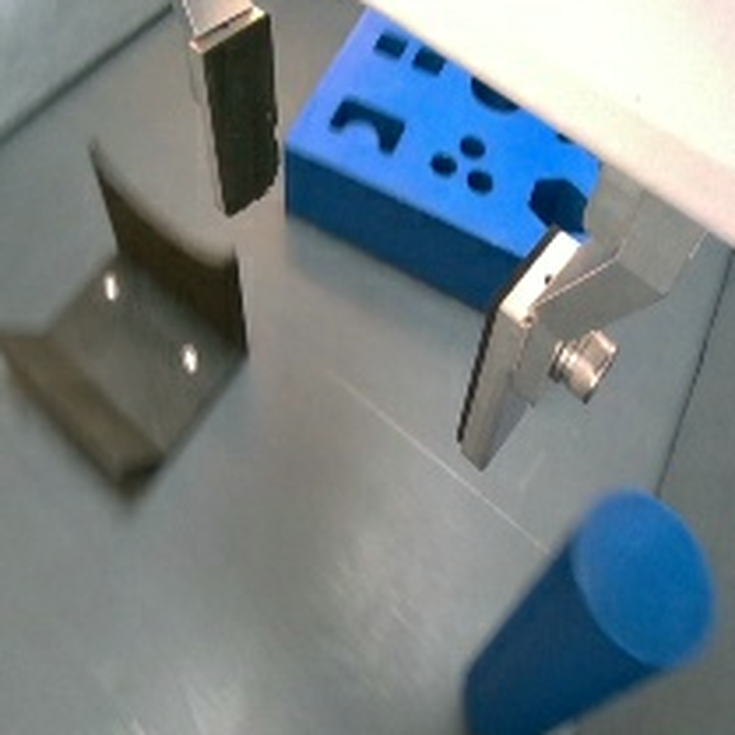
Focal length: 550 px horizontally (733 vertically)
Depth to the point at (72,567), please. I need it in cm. 29.5 cm
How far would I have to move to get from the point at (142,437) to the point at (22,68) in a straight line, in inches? 11.7 in
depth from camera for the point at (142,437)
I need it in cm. 32.1 cm
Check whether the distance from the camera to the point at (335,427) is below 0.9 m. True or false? true
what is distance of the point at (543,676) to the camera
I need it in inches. 7.7 in
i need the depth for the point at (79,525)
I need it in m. 0.306 m
